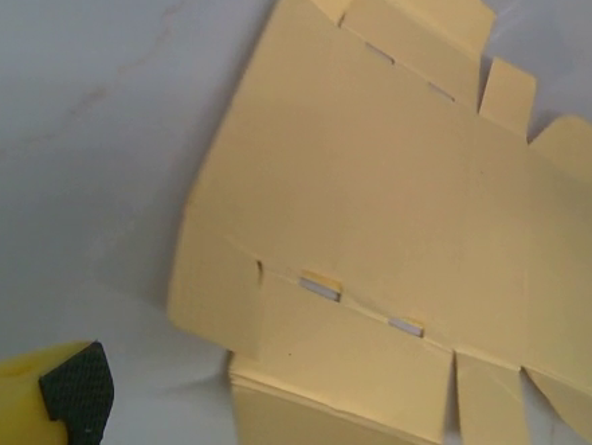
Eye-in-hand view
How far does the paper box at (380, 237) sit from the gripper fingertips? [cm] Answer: 15.7
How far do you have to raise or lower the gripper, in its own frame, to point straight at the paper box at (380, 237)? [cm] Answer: 6.5 down
